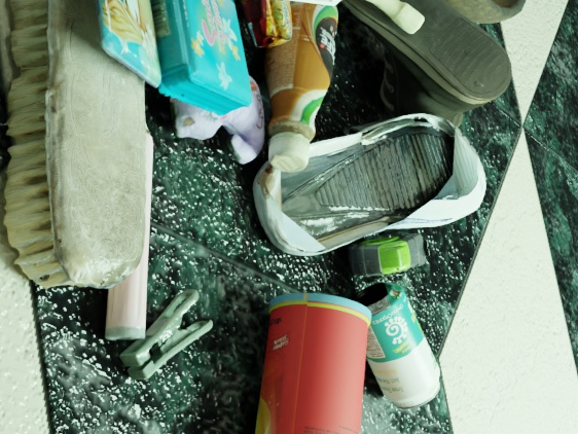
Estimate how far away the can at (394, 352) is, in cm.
82.6
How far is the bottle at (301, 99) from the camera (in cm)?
79.5
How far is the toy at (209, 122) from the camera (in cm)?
73.9
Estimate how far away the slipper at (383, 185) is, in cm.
85.3
